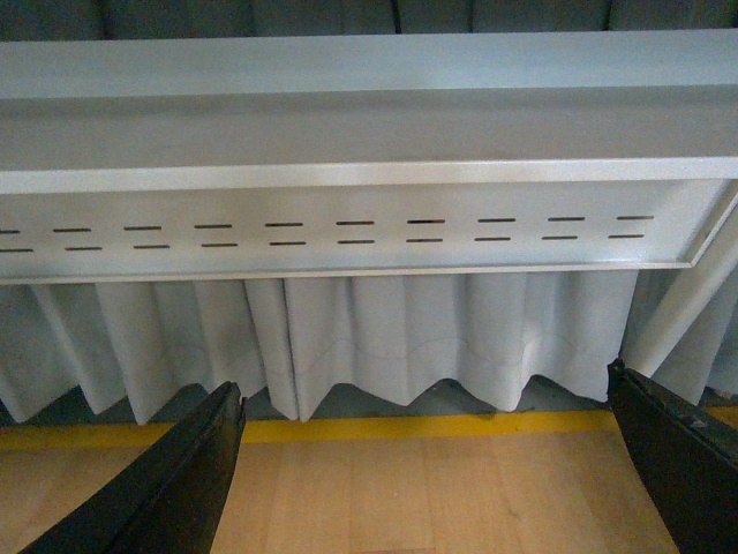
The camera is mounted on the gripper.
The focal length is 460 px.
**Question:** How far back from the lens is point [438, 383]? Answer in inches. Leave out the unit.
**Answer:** 31.8

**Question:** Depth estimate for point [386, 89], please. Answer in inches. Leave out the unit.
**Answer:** 21.3

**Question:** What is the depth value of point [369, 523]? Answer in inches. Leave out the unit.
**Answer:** 25.9

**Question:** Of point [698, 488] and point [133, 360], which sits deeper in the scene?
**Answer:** point [133, 360]

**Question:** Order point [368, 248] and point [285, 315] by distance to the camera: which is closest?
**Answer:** point [368, 248]

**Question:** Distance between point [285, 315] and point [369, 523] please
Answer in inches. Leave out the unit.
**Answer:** 12.7

